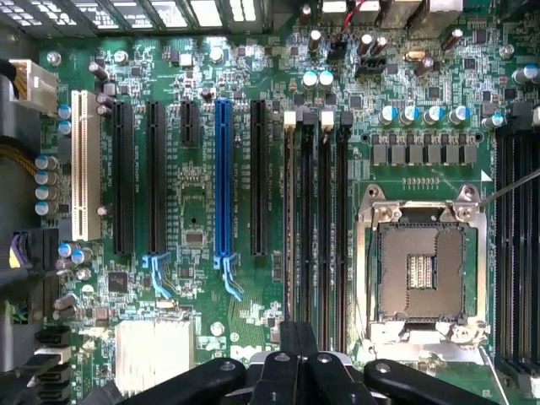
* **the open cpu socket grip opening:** 7.7 centimetres
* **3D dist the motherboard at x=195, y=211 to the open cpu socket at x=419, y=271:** 13.9 centimetres
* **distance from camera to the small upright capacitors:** 18.8 centimetres
